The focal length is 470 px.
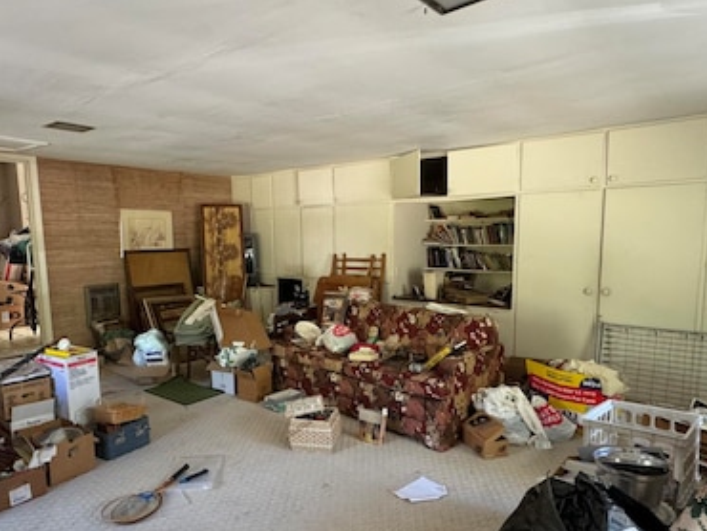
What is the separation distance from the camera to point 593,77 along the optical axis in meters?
2.66

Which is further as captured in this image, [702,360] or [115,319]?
[115,319]

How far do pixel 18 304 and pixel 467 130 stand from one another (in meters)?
6.05

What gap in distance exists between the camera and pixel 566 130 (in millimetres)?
4036

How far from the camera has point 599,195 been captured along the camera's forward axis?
13.0ft

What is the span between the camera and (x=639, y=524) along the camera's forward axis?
37.9 inches

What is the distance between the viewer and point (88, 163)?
201 inches

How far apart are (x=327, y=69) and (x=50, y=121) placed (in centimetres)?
217

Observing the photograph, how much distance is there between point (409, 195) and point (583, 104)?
2046 mm

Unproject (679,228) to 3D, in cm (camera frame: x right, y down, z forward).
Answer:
(244, -26, 365)

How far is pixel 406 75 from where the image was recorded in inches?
100

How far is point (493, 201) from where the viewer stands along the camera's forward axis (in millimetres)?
5077

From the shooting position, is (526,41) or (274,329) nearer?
(526,41)

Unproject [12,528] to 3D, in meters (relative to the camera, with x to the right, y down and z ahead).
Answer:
(-1.69, 1.31, 2.15)

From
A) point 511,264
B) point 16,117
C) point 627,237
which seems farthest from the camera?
point 511,264

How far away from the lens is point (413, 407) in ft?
10.1

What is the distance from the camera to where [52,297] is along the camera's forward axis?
4.84 meters

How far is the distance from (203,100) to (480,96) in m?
1.69

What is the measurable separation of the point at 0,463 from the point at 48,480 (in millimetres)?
268

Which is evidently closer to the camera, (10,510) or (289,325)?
(10,510)

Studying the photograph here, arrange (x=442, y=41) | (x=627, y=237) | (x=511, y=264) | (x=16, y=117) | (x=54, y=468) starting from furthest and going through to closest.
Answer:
(x=511, y=264)
(x=627, y=237)
(x=16, y=117)
(x=54, y=468)
(x=442, y=41)

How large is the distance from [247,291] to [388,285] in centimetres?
223

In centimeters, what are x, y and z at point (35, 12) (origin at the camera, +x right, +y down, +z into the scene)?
(-116, -91, 171)
